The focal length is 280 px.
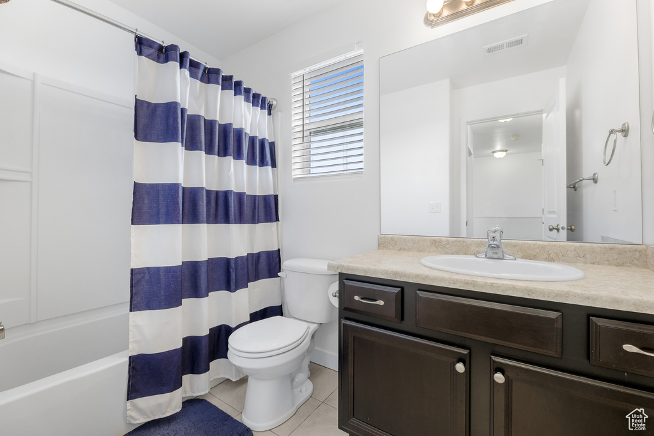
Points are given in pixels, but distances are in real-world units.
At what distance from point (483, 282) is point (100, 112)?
94.7 inches

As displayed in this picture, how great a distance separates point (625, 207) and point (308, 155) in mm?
1740

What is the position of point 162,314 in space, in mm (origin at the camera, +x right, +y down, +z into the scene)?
(-853, 498, 1430)

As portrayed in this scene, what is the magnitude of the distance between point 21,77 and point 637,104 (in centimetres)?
295

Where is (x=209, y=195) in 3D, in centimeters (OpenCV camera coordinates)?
(-74, -14, 175)

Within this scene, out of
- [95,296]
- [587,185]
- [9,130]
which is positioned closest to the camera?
[587,185]

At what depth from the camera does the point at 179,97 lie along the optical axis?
151 centimetres

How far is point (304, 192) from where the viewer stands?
2123 millimetres

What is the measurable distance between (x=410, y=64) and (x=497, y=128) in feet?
2.10

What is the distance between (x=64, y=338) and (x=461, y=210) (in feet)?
8.03

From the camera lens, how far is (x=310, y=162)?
6.93 feet

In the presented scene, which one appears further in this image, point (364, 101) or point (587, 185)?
point (364, 101)

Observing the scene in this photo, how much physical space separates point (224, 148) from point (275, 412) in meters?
1.60

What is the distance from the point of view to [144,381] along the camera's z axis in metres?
1.40

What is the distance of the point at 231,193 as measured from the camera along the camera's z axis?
1.82m

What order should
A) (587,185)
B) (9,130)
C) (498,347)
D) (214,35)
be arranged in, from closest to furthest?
1. (498,347)
2. (587,185)
3. (9,130)
4. (214,35)

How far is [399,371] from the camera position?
1079mm

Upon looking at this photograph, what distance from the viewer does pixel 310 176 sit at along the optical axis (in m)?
2.10

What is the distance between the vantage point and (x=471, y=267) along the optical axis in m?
1.28

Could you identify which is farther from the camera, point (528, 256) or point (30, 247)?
point (30, 247)

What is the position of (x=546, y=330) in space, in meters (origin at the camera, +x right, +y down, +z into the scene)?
(0.65, 0.33, 0.81)

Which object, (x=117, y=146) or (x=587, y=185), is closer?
(x=587, y=185)

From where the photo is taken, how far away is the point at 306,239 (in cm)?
211
